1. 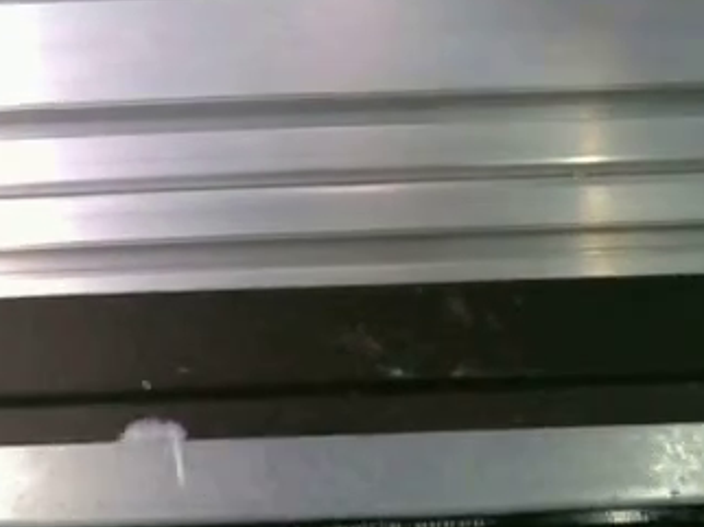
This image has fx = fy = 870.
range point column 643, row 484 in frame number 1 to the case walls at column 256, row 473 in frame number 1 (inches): 1.2
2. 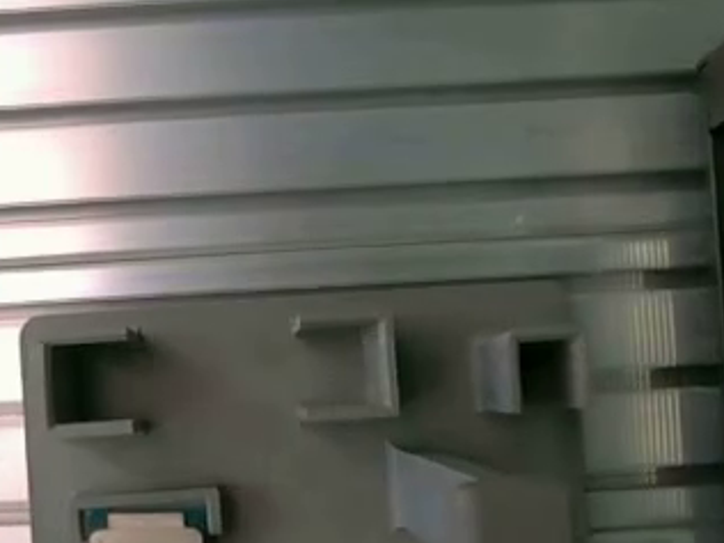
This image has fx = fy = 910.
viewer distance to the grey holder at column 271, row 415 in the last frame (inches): 13.9
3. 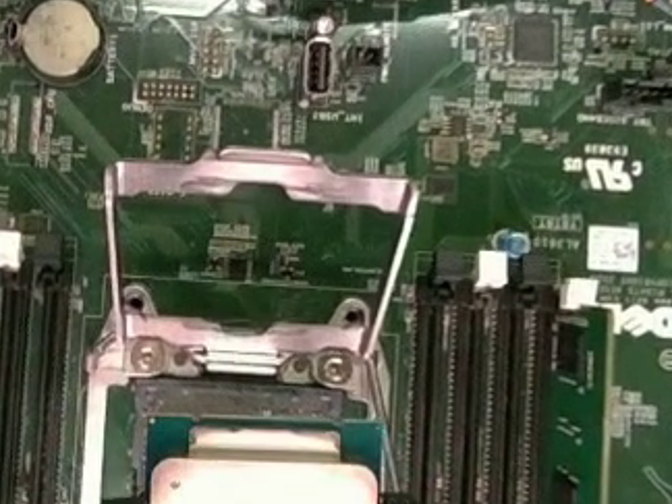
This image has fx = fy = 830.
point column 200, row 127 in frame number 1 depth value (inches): 10.0
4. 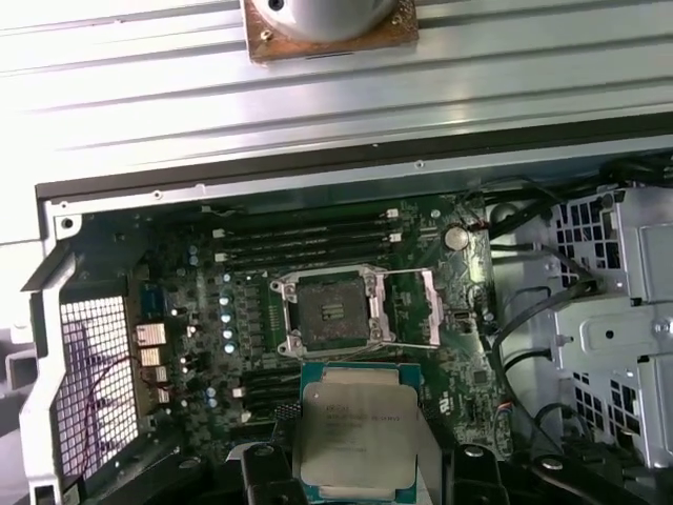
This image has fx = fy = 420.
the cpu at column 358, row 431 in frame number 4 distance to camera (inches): 6.0
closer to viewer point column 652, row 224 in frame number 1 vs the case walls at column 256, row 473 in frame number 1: case walls at column 256, row 473 in frame number 1
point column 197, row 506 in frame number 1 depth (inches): 2.6
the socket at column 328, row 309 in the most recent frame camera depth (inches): 14.3
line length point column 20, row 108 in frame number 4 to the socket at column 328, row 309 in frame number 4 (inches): 13.7
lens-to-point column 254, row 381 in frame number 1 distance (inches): 2.7
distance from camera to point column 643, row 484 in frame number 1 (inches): 2.7
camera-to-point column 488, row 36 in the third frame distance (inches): 8.6
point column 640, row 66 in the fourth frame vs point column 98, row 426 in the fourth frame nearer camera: point column 98, row 426 in the fourth frame
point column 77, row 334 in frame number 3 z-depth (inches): 8.0
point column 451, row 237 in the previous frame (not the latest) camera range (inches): 8.6
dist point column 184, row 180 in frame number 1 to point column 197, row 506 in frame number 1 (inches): 7.7
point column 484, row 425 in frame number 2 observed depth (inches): 14.4
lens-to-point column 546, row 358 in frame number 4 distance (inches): 14.8
